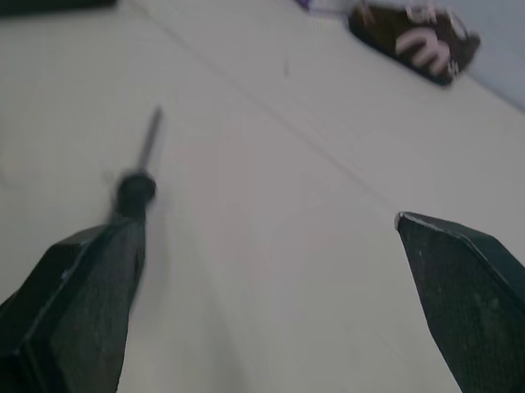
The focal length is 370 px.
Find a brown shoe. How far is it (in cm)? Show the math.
Position in the image: (427, 38)
Opposite edges: (366, 3), (470, 62)
Size in pixels = sqrt((470 - 366)**2 + (62 - 3)**2) = 120 px
Physical size ~ 15.1 cm
Depth = focal length * physical size / size in pixels = 370 * 15.1 / 120 = 46.6 cm
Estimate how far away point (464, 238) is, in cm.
7.3
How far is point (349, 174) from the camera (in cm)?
27.2
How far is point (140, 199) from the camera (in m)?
0.18
